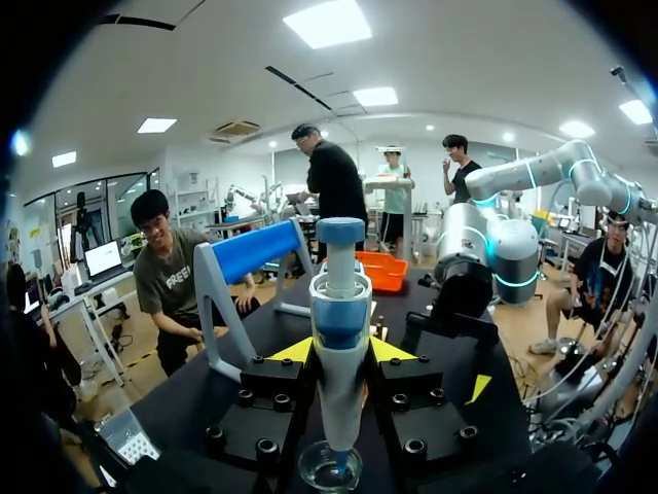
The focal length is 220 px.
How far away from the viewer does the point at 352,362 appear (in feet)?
0.285

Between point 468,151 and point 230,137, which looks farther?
point 468,151

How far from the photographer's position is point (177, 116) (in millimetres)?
2094

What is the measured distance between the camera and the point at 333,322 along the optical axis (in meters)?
0.079

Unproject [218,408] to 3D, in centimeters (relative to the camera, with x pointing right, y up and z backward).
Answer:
(-21.6, -26.7, -27.5)

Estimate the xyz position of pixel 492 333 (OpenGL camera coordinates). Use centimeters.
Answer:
(20.4, -10.2, -22.6)

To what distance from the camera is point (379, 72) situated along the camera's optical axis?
189.4cm

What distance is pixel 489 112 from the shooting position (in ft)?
7.887

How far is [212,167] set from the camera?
4244 mm

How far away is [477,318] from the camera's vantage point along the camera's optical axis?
244 mm

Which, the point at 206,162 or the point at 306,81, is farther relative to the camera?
the point at 206,162

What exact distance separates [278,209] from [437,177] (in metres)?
3.804

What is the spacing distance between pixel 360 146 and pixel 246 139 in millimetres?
2828

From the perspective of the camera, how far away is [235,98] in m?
2.178

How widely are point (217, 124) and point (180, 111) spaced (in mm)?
977

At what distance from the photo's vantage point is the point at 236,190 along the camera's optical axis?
8.615 ft

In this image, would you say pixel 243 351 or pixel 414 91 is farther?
pixel 414 91

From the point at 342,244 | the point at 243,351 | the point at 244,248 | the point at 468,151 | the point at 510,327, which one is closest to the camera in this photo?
the point at 342,244

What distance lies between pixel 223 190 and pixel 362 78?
4143 millimetres

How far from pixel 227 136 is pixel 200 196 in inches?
57.68

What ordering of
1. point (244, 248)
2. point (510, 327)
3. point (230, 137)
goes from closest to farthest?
point (244, 248), point (510, 327), point (230, 137)

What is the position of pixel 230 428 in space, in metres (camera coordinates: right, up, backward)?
(-0.034, -0.054, -0.047)

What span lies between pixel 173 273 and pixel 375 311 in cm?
93.4
